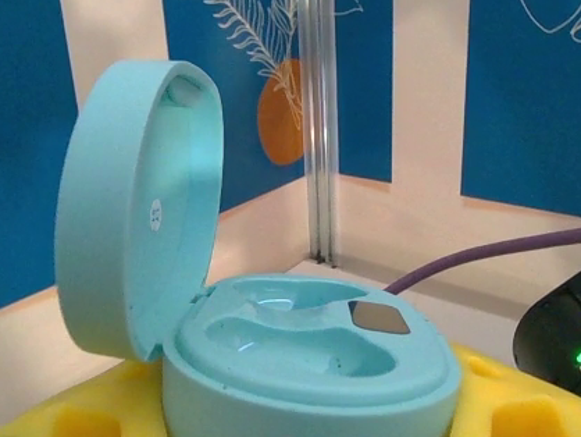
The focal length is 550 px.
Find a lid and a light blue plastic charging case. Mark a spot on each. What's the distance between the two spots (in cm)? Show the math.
Lid: at (159, 262), depth ≈ 8.7 cm
Light blue plastic charging case: at (300, 408), depth ≈ 5.6 cm
Offset in the image plane ≈ 2.5 cm
Depth offset = 8.7 - 5.6 = 3.1 cm
Straight-line distance = sqrt(offset in the image plane^2 + depth offset^2) = sqrt(2.5^2 + 3.1^2) = 4.0 cm
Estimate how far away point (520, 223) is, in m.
0.740
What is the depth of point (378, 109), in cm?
82.9
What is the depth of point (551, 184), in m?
0.700
